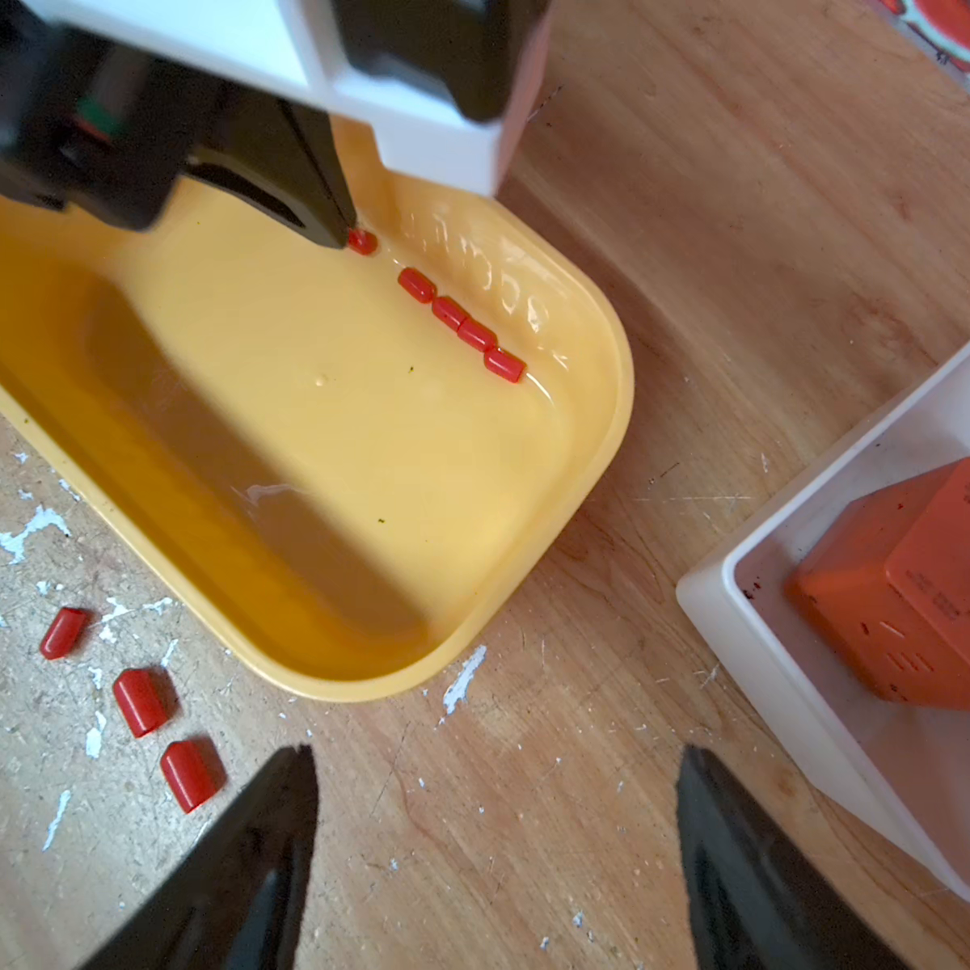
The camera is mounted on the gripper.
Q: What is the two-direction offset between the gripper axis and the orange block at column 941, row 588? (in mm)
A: 141mm to the right, then 22mm down.
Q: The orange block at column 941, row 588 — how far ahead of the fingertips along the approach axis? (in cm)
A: 8.2cm.
